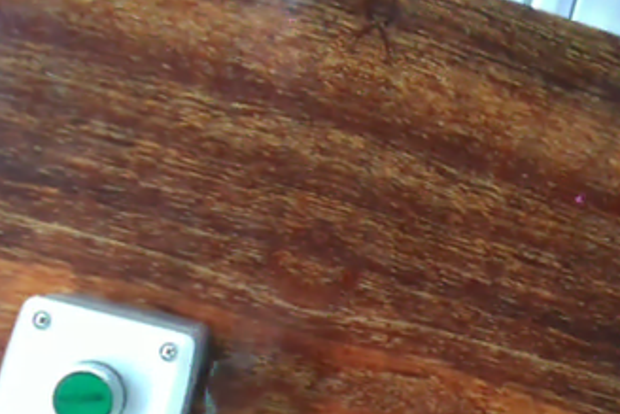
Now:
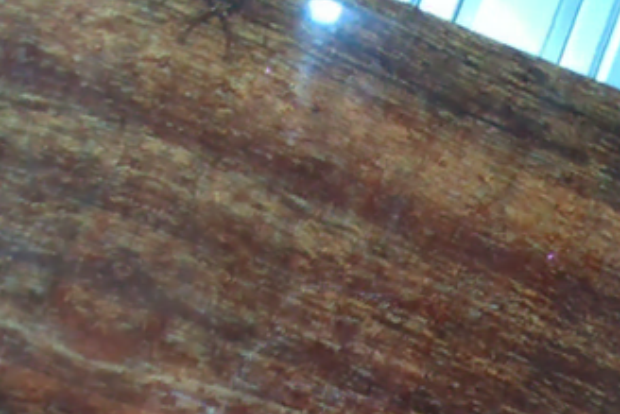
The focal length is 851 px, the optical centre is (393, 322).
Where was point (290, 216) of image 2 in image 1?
[443, 182]
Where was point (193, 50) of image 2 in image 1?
[361, 57]
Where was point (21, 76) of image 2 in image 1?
[230, 89]
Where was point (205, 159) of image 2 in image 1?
[376, 143]
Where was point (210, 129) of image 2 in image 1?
[379, 119]
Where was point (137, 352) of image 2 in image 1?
[337, 300]
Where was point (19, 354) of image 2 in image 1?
[248, 309]
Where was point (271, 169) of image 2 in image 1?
[427, 146]
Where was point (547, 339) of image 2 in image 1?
out of view
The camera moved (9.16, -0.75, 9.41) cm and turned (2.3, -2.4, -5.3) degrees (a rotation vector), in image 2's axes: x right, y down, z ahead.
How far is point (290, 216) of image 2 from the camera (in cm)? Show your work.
In image 1: (443, 182)
Lens distortion: small
With the camera's turn undone = (443, 182) rotated by (-2.3, 2.4, 5.3) degrees = (490, 223)
Disparity in x = 490 - 290 = 200 px
Pixels from centre = 490 - 393 = 97 px
Depth = (focal length × move right - pixels from centre × move ahead) / disparity = (851 × 9.16 - 97 × 9.41) / 200 = (7795.16 - 912.77) / 200 = 6882.39 / 200 = 34.4 cm
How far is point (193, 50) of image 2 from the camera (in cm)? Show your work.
In image 1: (361, 57)
Lens distortion: small
With the camera's turn undone = (361, 57) rotated by (-2.3, 2.4, 5.3) degrees = (420, 94)
Disparity in x = 420 - 193 = 227 px
Pixels from centre = 420 - 393 = 27 px
Depth = (focal length × move right - pixels from centre × move ahead) / disparity = (851 × 9.16 - 27 × 9.41) / 227 = (7795.16 - 254.07) / 227 = 7541.09 / 227 = 33.2 cm
